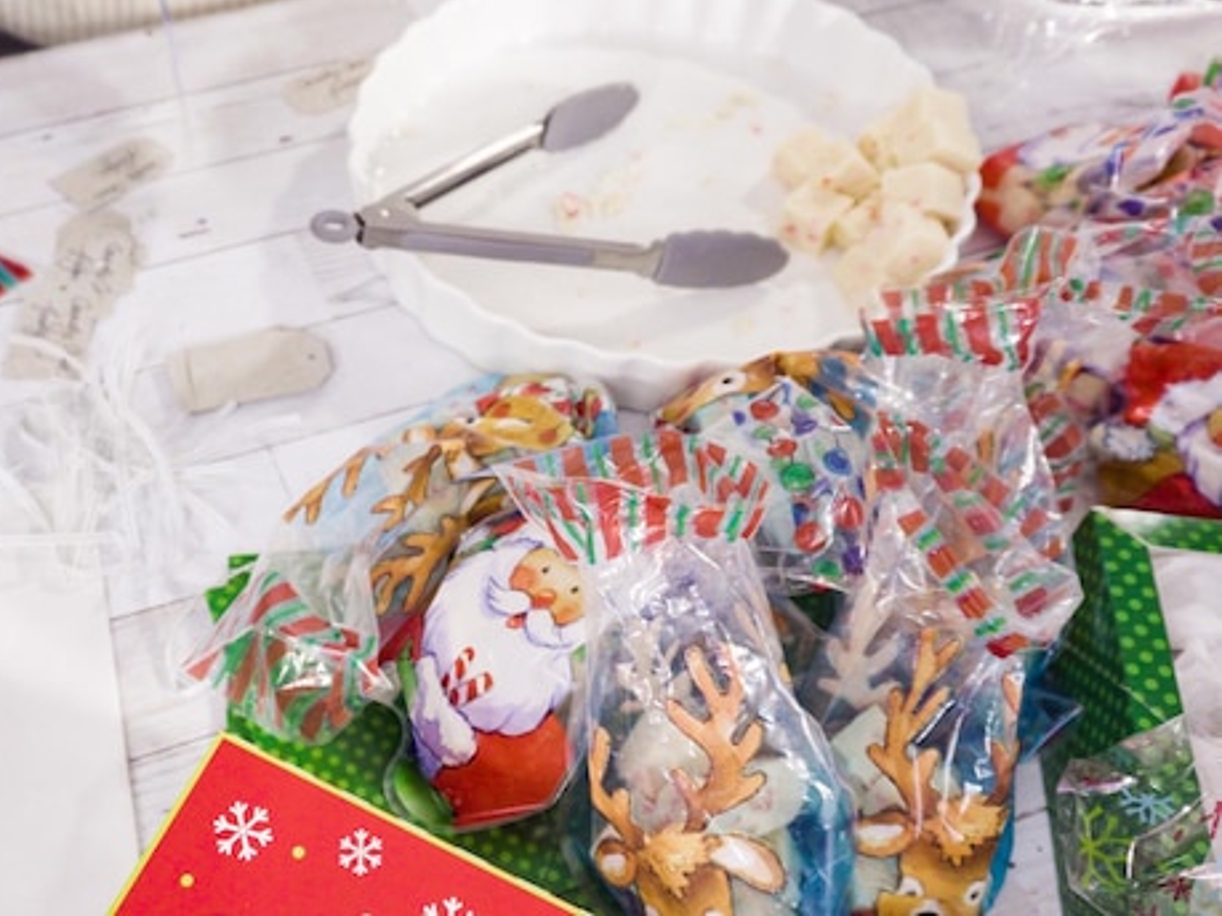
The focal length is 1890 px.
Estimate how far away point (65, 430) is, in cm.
88.6
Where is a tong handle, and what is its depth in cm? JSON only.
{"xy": [477, 240], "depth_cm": 86.6}
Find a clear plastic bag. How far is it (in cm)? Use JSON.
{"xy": [376, 552], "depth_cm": 76.4}
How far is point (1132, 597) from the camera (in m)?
0.734
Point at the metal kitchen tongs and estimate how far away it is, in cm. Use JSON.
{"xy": [549, 248], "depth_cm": 87.6}
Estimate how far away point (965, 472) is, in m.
0.773
